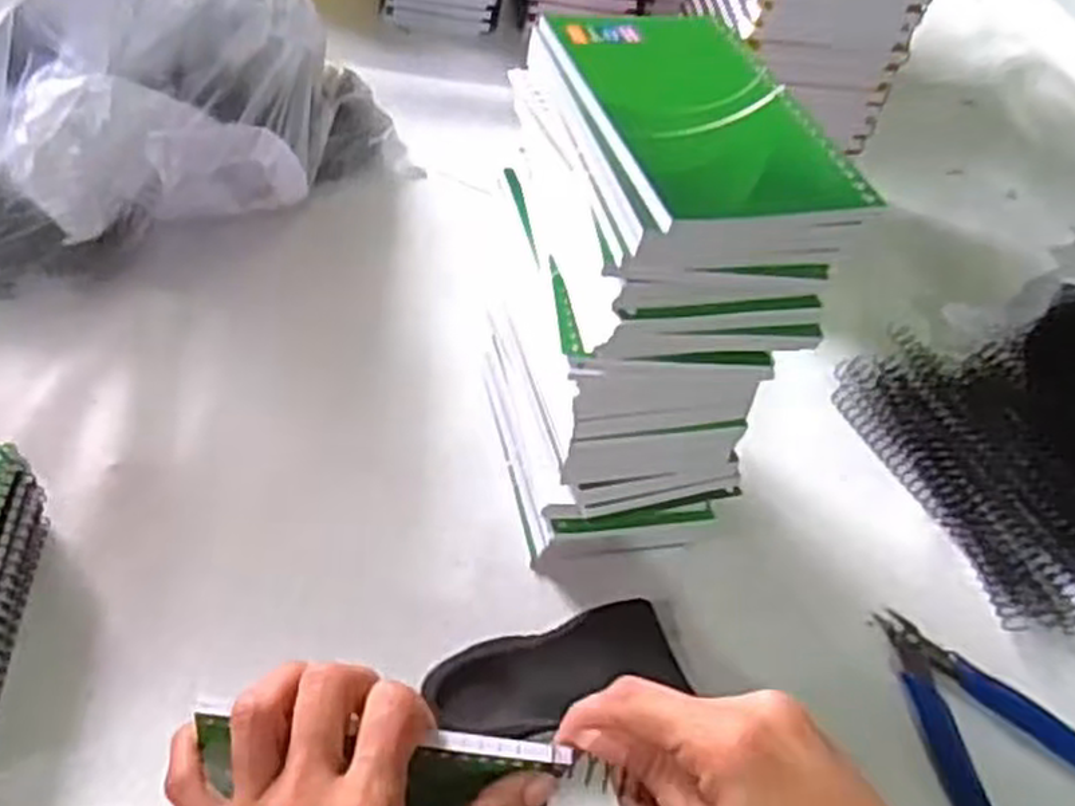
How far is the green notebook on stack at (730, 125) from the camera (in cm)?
35.3
